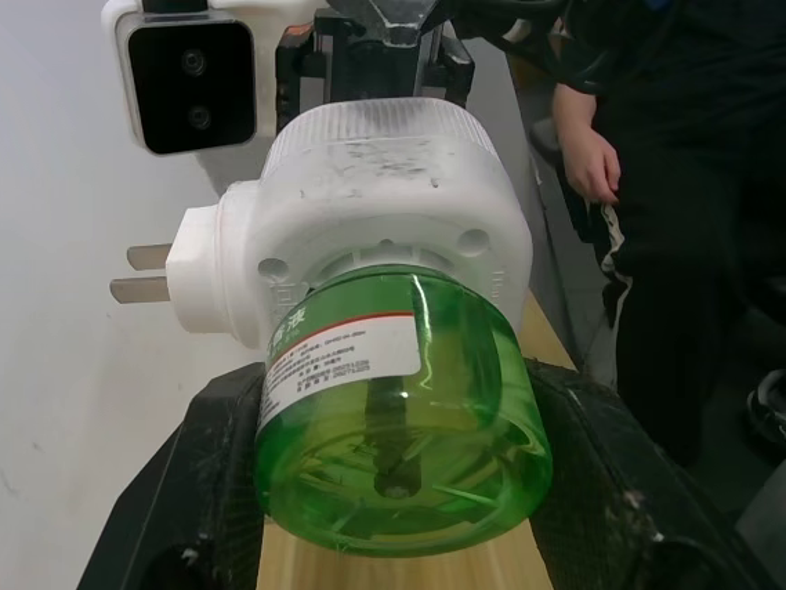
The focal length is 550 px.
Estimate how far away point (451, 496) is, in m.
0.08
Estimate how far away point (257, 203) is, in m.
0.10
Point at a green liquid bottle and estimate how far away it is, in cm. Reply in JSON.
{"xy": [404, 448], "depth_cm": 6.8}
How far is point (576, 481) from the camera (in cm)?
6.8
